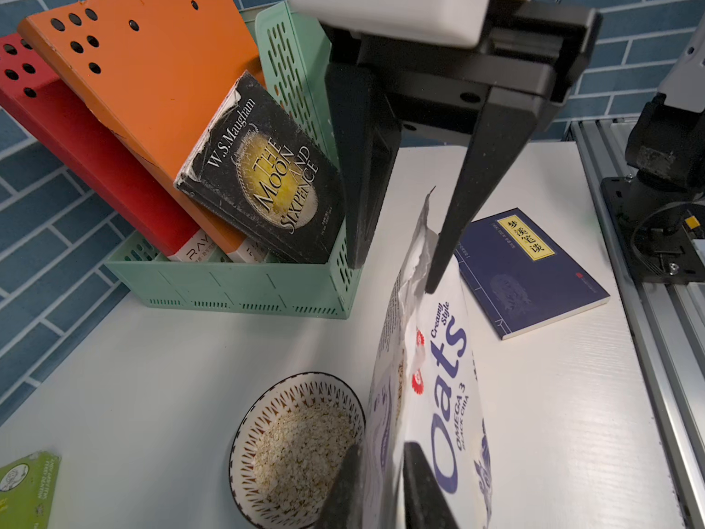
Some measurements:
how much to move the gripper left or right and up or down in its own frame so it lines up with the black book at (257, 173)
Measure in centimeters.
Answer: left 13.2 cm, then up 2.8 cm
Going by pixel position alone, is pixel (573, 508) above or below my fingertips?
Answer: below
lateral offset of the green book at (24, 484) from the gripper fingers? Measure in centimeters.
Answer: left 33.7 cm
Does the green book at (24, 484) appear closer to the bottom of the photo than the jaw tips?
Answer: yes
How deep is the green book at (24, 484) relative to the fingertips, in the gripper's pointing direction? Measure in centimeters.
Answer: roughly 11.2 cm
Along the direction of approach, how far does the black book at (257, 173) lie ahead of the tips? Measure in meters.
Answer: roughly 0.271 m
